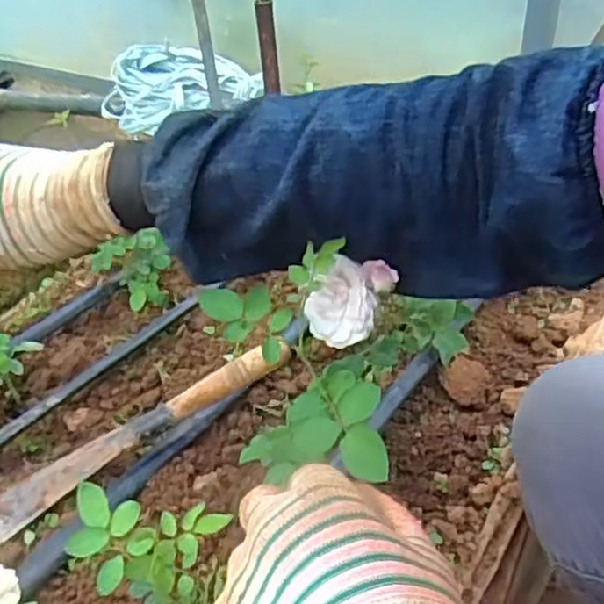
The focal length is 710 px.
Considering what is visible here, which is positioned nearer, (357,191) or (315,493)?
(315,493)

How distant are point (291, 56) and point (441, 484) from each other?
657 mm

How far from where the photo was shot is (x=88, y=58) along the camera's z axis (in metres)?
1.44

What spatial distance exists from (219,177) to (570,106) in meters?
0.19

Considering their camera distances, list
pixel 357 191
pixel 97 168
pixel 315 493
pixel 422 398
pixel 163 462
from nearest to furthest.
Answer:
pixel 315 493 < pixel 357 191 < pixel 97 168 < pixel 163 462 < pixel 422 398

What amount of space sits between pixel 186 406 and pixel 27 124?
1.21 metres

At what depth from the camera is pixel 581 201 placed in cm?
31.8

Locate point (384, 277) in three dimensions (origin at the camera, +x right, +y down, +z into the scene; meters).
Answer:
(0.050, -0.015, 0.430)

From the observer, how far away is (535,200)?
325 millimetres

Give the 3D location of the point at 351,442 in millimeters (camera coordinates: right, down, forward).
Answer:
(29, 83, 420)

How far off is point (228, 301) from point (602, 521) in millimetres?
302

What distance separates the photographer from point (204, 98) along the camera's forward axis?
1155 mm

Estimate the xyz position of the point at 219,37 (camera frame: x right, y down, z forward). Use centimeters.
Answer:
(-14.1, -45.0, 119.0)

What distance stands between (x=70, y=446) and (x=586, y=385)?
17.37 inches

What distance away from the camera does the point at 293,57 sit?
3.301ft

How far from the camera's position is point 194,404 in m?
0.58

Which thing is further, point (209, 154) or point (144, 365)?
point (144, 365)

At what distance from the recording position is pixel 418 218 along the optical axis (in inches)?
14.85

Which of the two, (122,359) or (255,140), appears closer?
(255,140)

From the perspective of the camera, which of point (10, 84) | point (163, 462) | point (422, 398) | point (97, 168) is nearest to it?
point (97, 168)

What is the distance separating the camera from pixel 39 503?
1.838ft

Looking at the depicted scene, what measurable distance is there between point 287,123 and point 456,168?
0.326 ft

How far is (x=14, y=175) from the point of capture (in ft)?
1.43
